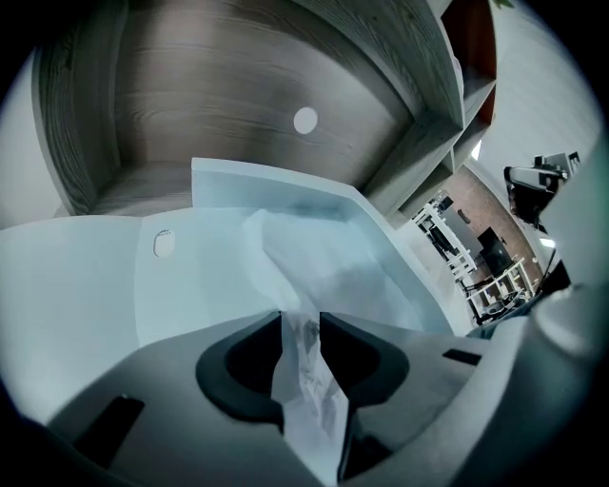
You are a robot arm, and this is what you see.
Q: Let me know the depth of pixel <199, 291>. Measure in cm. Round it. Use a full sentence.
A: In camera coordinates, pixel <199, 291> has a depth of 10 centimeters.
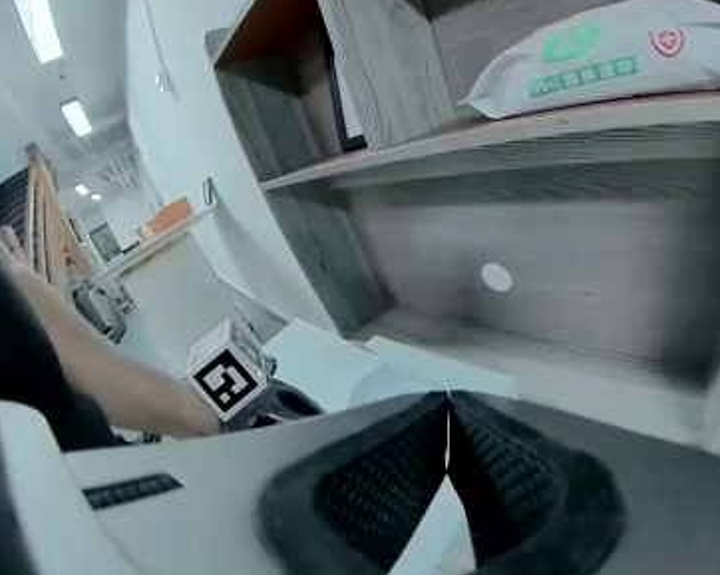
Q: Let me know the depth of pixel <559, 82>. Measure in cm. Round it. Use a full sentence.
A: In camera coordinates, pixel <559, 82> has a depth of 12 centimeters.
